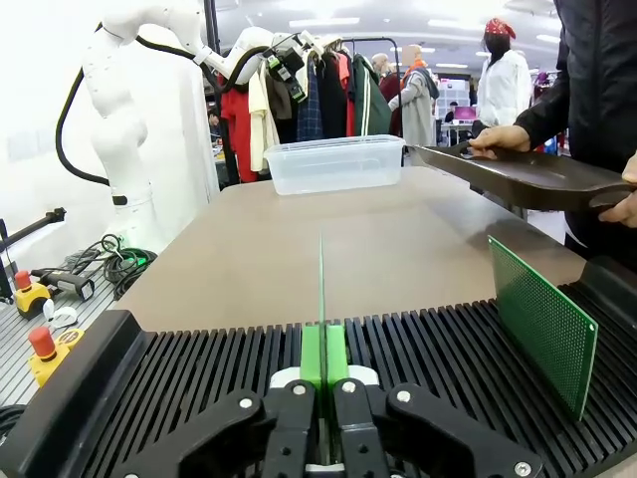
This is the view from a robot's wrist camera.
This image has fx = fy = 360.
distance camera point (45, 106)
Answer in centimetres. 115.8 centimetres or so.
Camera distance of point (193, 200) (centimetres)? Around 193.8 centimetres.
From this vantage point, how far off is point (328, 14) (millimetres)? Close to 4422 millimetres.
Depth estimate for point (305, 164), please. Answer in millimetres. About 769 millimetres.
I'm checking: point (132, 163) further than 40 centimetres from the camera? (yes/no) Yes
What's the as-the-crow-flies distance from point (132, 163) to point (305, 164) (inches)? They're about 17.9 inches apart.
